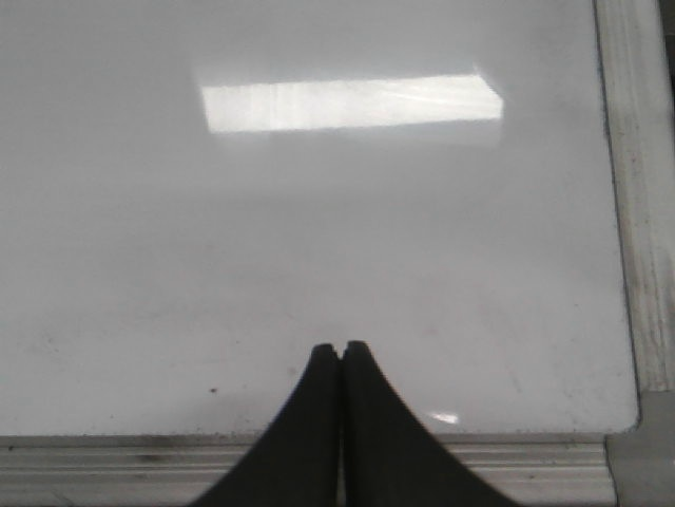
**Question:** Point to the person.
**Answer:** I don't see the person anywhere in the frame.

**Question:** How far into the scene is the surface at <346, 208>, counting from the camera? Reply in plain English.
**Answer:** The surface at <346, 208> has a depth from the camera of 0.161 meters.

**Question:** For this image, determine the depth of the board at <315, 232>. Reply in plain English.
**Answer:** The distance between the lens and the board at <315, 232> is 0.159 meters.

